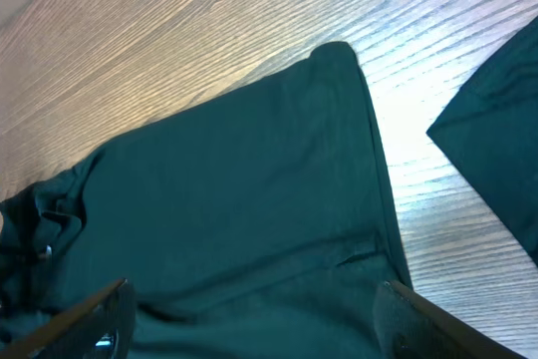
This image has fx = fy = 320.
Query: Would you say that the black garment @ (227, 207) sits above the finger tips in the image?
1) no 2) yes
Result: 2
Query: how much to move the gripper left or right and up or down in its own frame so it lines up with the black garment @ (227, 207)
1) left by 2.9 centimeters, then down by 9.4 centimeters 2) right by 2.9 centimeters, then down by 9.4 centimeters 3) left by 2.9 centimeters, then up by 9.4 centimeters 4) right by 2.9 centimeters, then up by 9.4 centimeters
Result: 1
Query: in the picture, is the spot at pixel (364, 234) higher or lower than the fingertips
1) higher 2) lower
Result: 1
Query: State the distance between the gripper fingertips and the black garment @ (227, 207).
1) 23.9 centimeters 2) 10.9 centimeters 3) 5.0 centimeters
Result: 1
